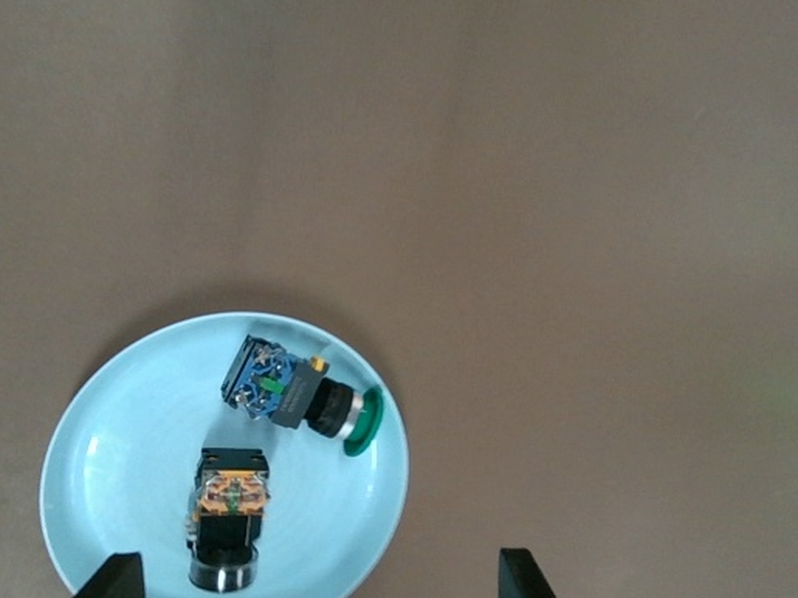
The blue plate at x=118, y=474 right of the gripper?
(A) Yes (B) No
(B) No
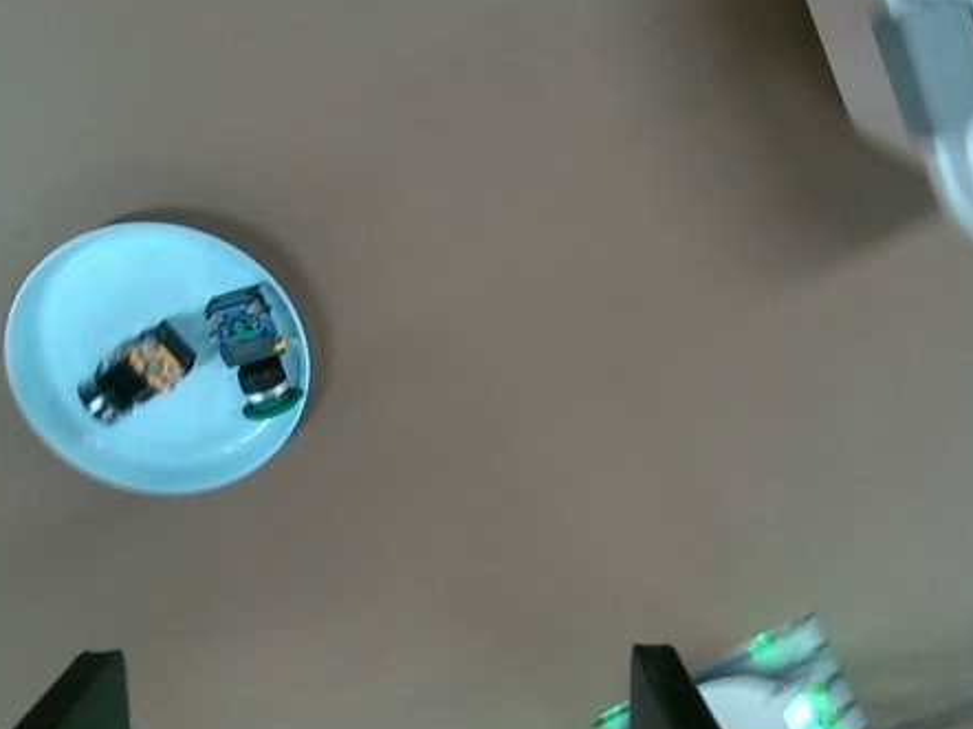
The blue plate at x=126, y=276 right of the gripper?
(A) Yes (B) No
(B) No
